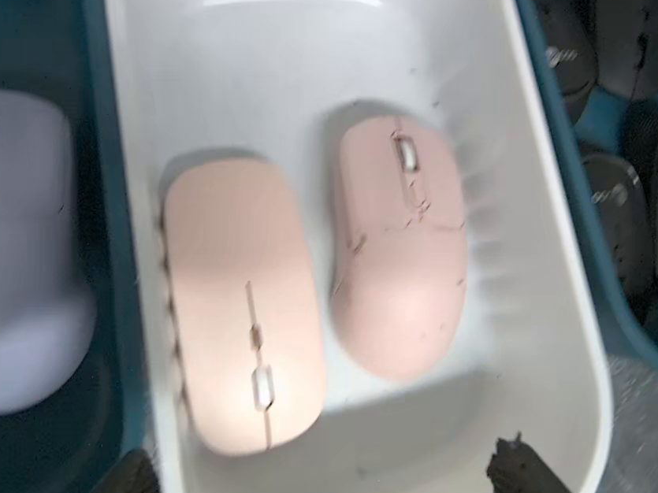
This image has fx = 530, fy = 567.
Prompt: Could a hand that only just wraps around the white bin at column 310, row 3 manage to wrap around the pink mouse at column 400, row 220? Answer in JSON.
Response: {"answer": "yes"}

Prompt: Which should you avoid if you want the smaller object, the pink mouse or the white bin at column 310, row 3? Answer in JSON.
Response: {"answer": "the white bin"}

